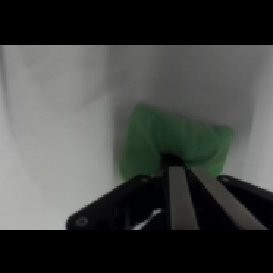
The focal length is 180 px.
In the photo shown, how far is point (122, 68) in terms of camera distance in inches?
6.43

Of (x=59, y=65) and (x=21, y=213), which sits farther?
(x=21, y=213)

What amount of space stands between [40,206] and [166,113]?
0.533 ft

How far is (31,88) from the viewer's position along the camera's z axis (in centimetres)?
16.7

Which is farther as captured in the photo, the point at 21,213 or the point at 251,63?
the point at 21,213

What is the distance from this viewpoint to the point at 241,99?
168 mm

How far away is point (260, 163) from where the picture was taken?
179 mm

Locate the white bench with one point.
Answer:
[46,135]

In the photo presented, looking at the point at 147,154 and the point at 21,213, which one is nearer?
the point at 147,154

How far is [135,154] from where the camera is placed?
0.161m

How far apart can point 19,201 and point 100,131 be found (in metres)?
0.116

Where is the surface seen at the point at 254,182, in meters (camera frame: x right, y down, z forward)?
(0.122, 0.048, 0.182)

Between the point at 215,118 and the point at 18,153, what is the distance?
19.7cm

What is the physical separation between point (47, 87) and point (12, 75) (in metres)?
0.033

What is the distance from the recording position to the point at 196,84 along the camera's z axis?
16.6 centimetres

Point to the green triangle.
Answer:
(173,146)

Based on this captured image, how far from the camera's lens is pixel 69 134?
17.4cm

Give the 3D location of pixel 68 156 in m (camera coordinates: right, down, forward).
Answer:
(-0.068, 0.020, 0.178)

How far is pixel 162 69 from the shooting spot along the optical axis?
16.4 centimetres
